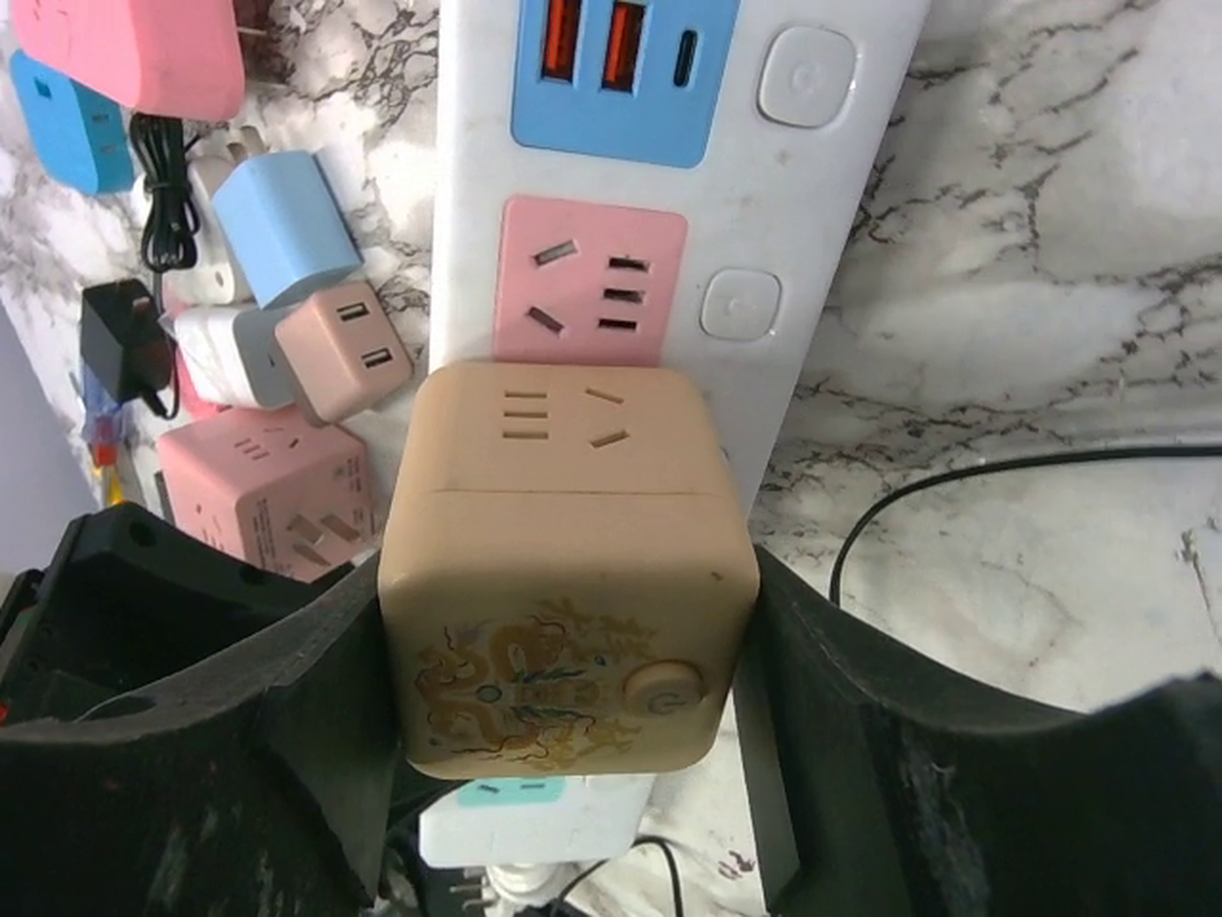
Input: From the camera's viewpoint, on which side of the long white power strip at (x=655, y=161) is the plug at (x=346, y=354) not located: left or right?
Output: Right.
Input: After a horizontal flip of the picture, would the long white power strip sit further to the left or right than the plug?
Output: Left.
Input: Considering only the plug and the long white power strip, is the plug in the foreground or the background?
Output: The background.
